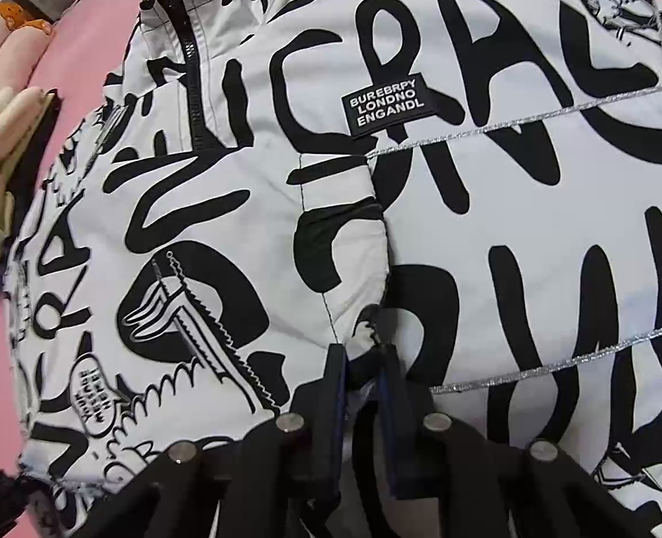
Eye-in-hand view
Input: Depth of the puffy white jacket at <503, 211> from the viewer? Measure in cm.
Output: 13.3 cm
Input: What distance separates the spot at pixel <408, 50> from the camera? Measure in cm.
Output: 16.8 cm
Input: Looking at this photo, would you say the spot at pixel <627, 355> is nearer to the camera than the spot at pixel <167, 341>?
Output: yes
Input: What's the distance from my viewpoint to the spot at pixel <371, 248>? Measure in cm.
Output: 14.1 cm
